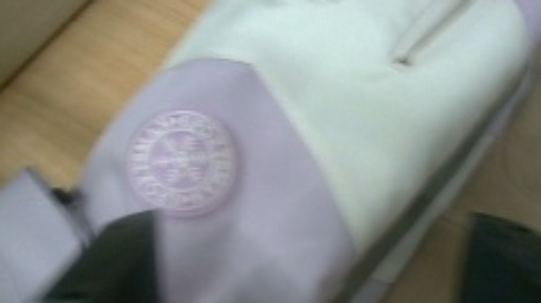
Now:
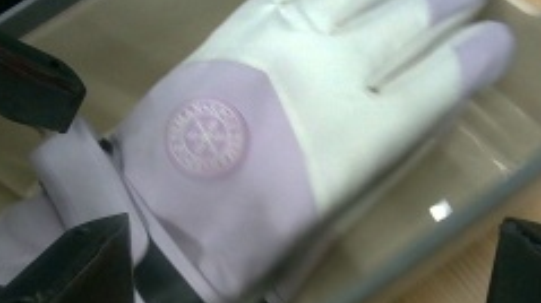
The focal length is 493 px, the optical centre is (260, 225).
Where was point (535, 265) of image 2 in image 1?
on the gripper
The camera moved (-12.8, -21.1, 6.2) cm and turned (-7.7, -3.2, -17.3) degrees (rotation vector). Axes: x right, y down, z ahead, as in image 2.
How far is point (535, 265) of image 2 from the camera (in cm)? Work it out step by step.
Match in image 1: it moves with the camera, so can't triangulate
Estimated depth ≈ 8.3 cm
